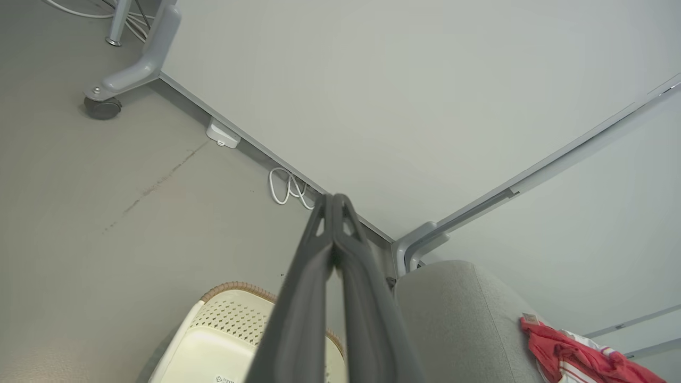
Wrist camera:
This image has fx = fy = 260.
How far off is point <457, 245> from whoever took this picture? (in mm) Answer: 958 millimeters.
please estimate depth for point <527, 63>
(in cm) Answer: 58.5 centimeters.
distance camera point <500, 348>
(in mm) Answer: 465 millimeters.
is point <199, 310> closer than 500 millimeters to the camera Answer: Yes.
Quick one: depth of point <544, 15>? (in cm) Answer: 52.8 centimeters.
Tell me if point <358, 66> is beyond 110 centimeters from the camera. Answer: No.
